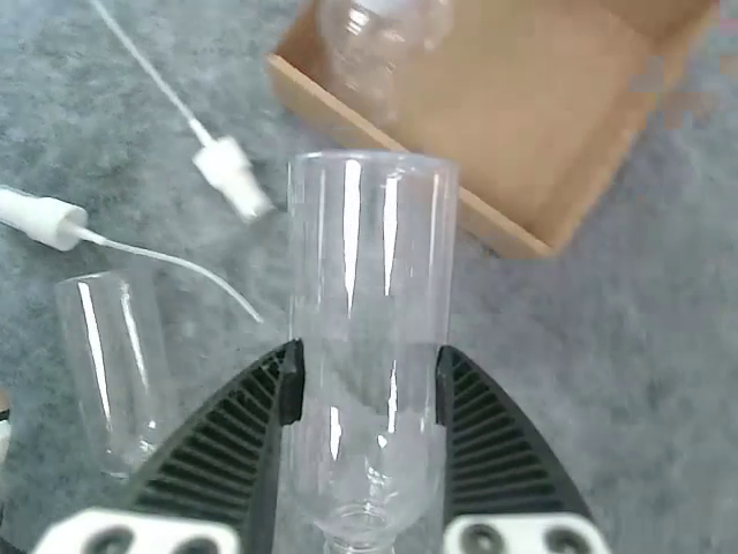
1. Tell me which of the point at <90, 237> and the point at <495, 421> sits nearer to the lens.
The point at <495, 421>.
2. How far are the point at <95, 77> and the point at <242, 389> from each other in inches?
9.4 in.
3. Give the depth of the point at <585, 531> relative to the camera. (Unit: inches)
3.0 in.
